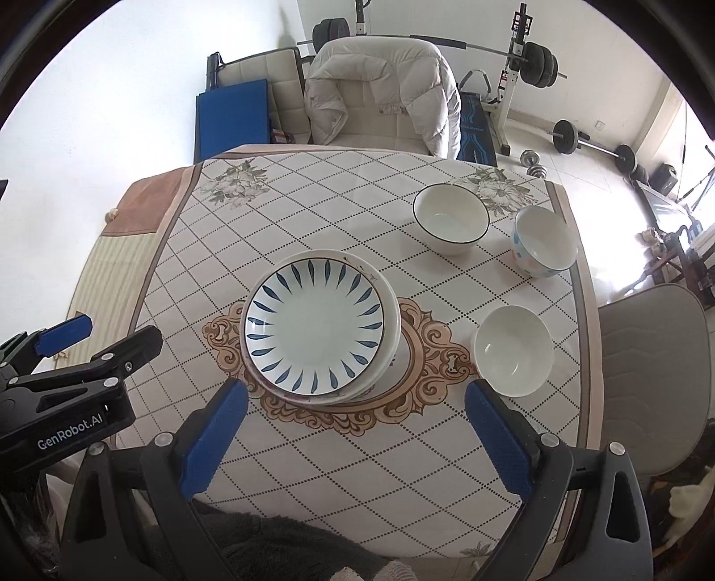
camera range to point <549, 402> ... 30.5 cm
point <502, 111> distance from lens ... 138.5 cm
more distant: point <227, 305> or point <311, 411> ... Point <227, 305>
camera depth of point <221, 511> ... 28.9 cm
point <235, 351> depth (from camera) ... 38.1 cm
